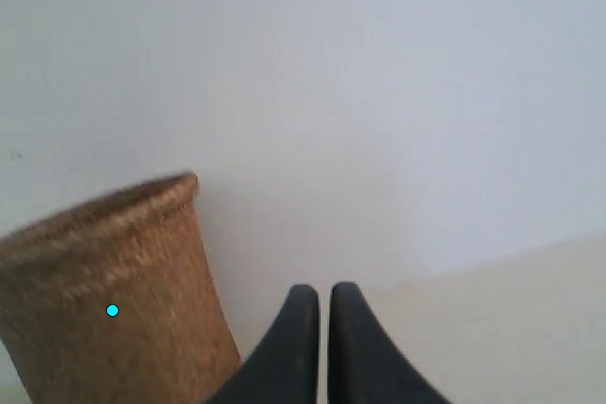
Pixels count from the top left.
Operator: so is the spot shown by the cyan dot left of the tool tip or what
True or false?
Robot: true
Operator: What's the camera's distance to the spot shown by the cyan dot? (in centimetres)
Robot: 48.6
